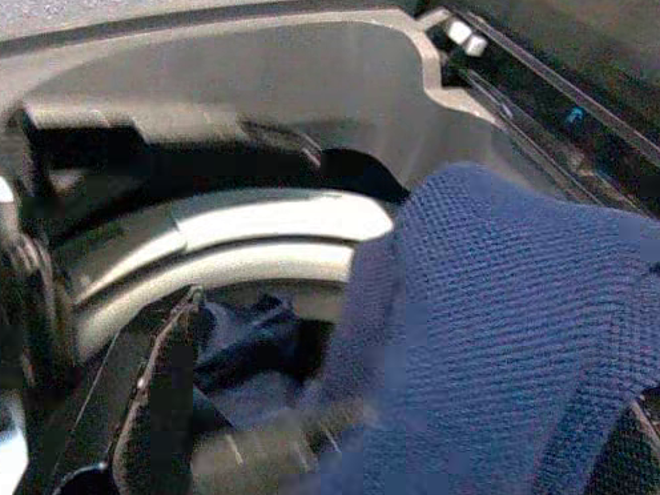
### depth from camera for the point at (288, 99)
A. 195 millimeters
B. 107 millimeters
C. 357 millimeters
C

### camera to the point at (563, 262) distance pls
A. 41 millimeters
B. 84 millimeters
B

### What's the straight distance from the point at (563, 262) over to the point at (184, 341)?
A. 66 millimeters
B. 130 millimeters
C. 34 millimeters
A

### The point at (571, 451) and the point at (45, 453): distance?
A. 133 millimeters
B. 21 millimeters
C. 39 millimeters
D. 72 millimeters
D

